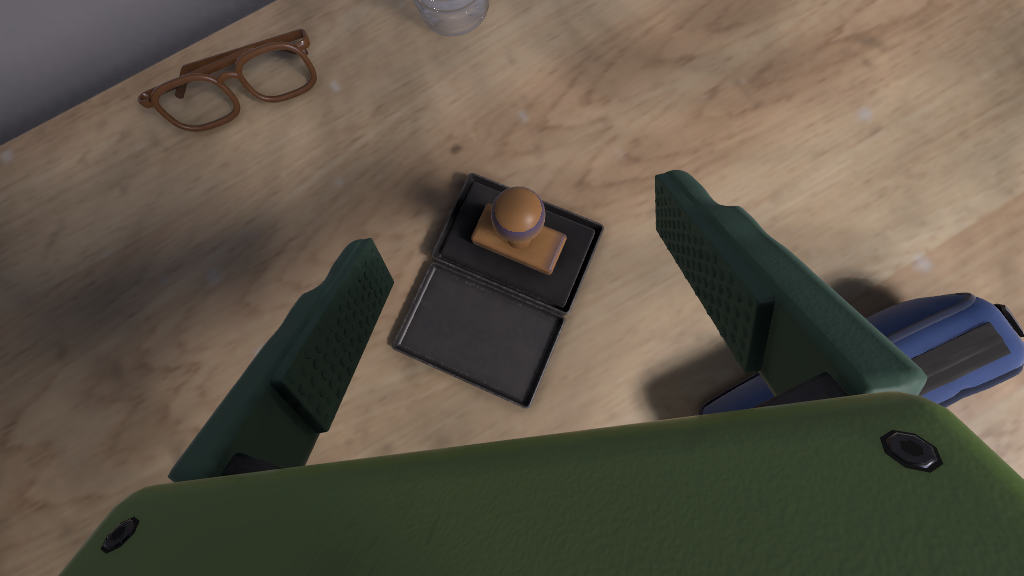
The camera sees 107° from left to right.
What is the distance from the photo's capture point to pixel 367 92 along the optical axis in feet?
1.05

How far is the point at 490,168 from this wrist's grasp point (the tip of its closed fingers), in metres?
0.18

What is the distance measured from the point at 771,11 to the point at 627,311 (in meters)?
0.28

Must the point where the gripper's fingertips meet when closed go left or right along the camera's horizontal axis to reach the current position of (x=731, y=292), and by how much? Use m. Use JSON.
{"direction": "right", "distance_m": 0.049}

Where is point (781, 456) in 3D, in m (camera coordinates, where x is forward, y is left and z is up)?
(0.040, -0.028, -0.018)

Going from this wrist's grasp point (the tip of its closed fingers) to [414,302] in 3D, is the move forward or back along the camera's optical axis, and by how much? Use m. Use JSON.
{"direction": "forward", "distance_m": 0.140}

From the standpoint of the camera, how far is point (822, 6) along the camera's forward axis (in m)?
0.32

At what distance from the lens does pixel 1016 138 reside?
0.984 feet

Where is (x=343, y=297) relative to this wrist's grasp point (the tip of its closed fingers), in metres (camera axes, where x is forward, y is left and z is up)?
(-0.025, 0.053, -0.023)

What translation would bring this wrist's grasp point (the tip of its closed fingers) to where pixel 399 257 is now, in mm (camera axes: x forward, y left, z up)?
(154, 88, 3)

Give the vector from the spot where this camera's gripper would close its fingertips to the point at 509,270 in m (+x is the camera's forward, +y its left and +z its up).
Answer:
(0.136, 0.002, -0.008)

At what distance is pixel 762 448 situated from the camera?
1.61 inches

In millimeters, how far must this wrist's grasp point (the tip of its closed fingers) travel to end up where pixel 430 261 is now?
165

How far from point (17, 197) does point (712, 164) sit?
56.4 cm

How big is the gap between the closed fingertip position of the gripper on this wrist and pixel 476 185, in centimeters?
15.9

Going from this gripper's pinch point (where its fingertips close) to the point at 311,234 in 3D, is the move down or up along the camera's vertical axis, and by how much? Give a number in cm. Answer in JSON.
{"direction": "up", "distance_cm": 2.2}

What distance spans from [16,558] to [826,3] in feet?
2.47

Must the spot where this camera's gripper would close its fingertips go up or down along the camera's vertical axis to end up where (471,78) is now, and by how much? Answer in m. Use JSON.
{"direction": "up", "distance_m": 0.154}

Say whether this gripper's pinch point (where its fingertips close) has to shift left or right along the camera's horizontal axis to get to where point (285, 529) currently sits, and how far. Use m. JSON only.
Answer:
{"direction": "left", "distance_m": 0.027}

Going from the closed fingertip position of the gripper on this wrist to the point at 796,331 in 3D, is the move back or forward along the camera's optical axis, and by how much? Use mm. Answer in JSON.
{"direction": "back", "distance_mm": 75}
